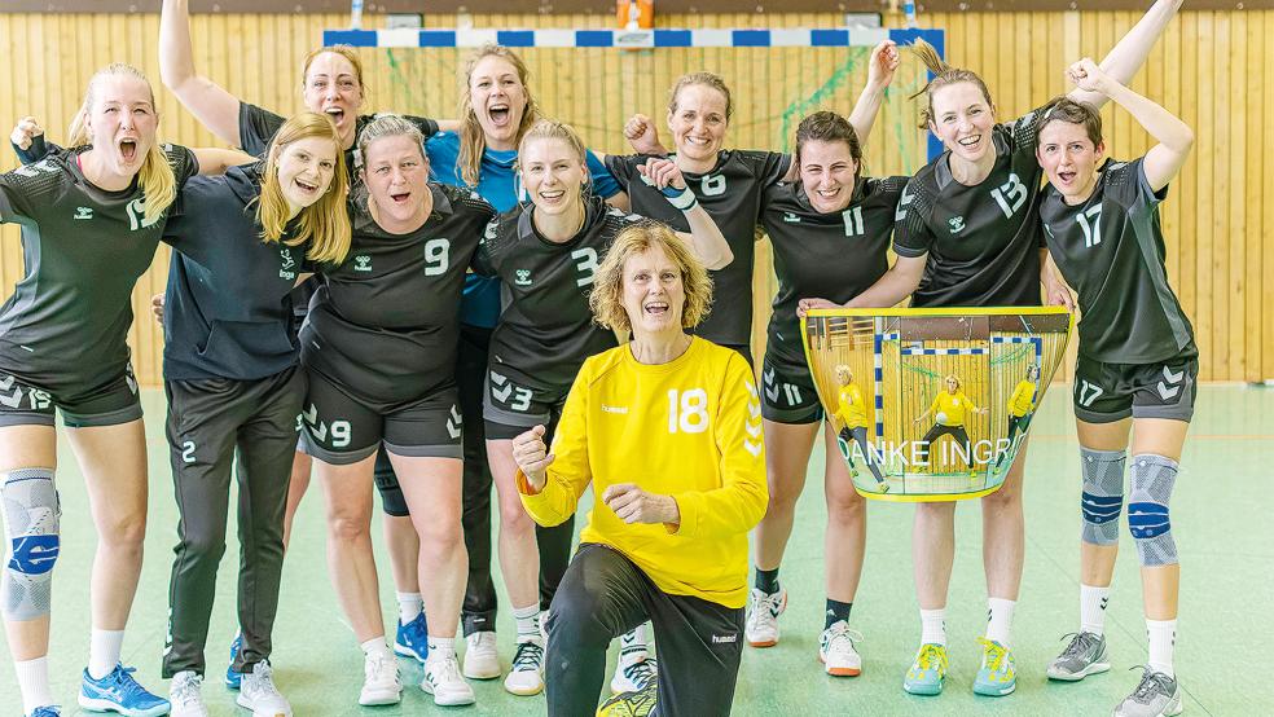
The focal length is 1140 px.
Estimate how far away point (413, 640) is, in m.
3.705
